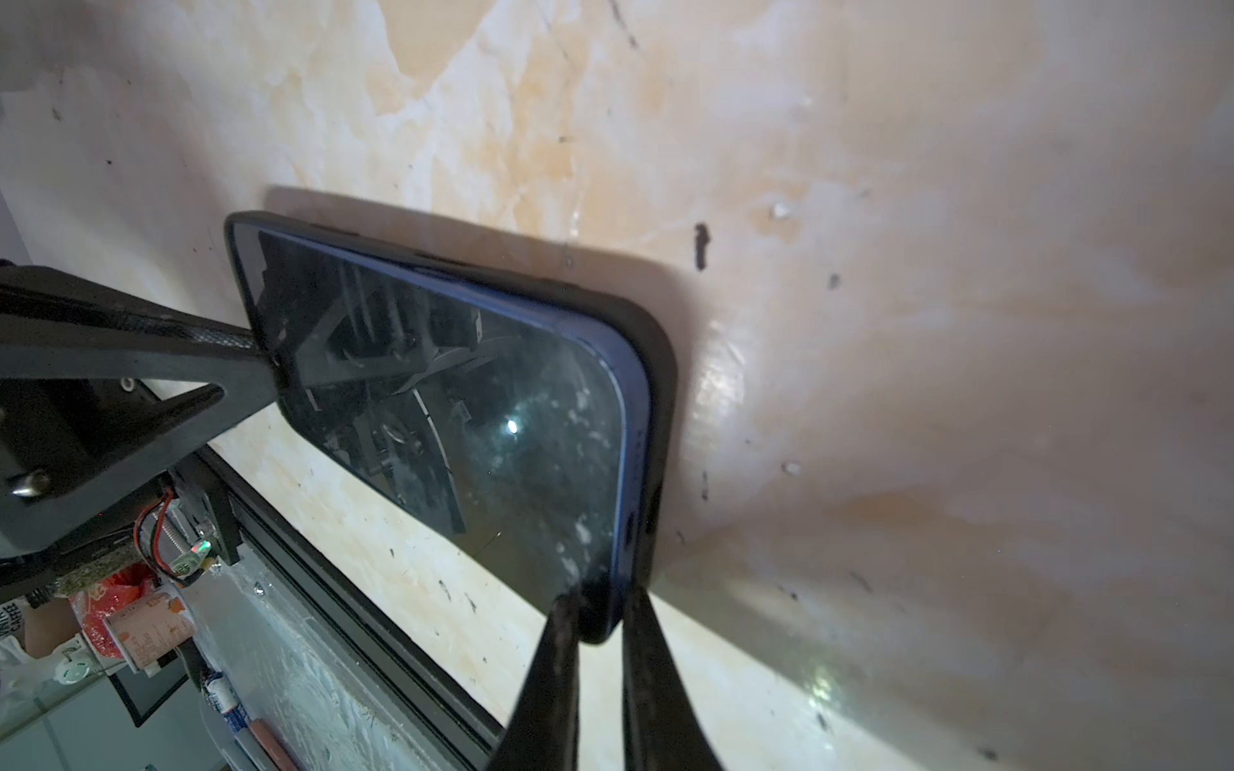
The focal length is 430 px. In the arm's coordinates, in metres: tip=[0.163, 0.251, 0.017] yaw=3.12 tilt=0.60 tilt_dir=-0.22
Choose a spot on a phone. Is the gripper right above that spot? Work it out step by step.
Phone: pixel (482, 387)
Where the gripper would land: (593, 613)
Gap right in the image ≈ -0.025 m
Gap up in the image ≈ 0.045 m
Image right, in the arm's axes = (cos(yaw), sin(yaw)) = (cos(3.12), sin(3.12)) = (-1.000, 0.022)
Image up, in the arm's axes = (-sin(yaw), cos(yaw)) = (-0.022, -1.000)
Move = gap right × image right + gap up × image up = -0.025 × (-1.000, 0.022) + 0.045 × (-0.022, -1.000) = (0.024, -0.046) m
Target = tip + move = (0.163, 0.251) + (0.024, -0.046) = (0.187, 0.205) m
Distance to move = √(0.024² + (-0.046)²) = 0.052 m
Lined up (within 0.02 m)? 0.052 ≥ 0.02, so no
